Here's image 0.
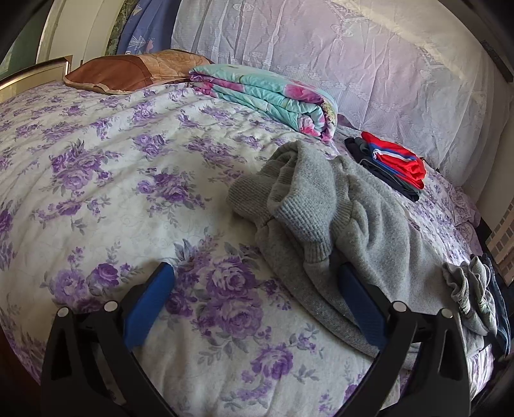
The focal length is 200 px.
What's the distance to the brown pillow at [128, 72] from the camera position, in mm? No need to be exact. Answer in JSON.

{"estimate_mm": 316}

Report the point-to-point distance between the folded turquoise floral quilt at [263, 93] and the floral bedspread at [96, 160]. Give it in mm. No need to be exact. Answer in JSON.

{"estimate_mm": 435}

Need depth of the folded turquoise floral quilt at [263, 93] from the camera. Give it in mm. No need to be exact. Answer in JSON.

{"estimate_mm": 443}

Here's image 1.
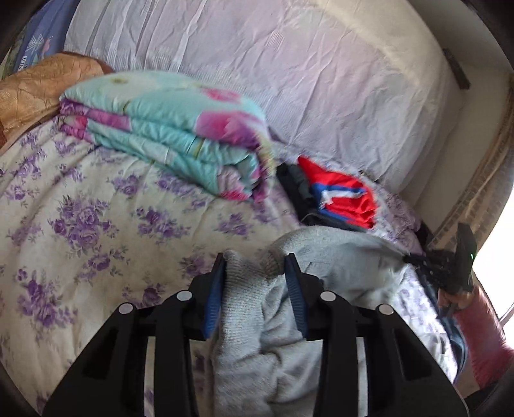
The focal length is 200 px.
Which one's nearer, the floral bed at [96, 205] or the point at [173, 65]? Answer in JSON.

{"estimate": "floral bed at [96, 205]"}

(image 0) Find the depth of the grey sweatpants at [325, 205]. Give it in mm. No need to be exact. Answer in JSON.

{"estimate_mm": 112}

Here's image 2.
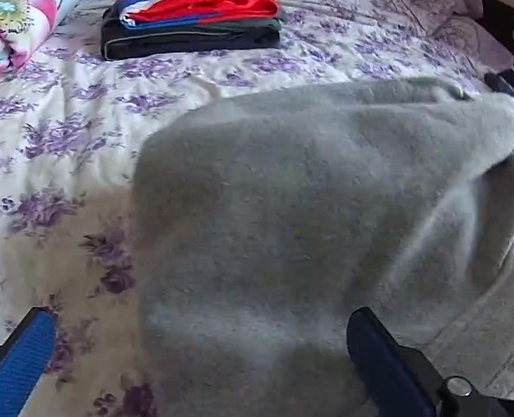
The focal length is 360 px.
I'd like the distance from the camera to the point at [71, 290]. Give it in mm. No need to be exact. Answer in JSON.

{"estimate_mm": 175}

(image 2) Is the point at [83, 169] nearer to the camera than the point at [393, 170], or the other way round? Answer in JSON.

{"estimate": "point at [393, 170]"}

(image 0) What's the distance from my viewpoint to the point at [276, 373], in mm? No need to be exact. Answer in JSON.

{"estimate_mm": 75}

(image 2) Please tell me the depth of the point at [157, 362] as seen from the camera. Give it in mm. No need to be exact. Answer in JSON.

{"estimate_mm": 109}

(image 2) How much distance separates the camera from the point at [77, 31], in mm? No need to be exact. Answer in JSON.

{"estimate_mm": 502}

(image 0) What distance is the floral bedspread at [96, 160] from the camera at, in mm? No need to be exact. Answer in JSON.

{"estimate_mm": 132}

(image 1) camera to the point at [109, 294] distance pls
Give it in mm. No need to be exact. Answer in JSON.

{"estimate_mm": 117}

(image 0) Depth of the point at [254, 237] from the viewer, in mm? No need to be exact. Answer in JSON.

{"estimate_mm": 144}

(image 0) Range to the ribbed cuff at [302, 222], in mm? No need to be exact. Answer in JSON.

{"estimate_mm": 103}

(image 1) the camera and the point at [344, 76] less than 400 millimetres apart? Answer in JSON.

{"estimate": false}

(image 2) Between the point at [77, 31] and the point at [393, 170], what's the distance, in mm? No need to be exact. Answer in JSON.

{"estimate_mm": 591}

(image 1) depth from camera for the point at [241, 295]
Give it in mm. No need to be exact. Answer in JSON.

{"estimate_mm": 109}

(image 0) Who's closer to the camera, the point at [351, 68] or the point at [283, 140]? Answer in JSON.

{"estimate": "point at [283, 140]"}

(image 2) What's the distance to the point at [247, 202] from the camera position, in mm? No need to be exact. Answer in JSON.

{"estimate_mm": 127}

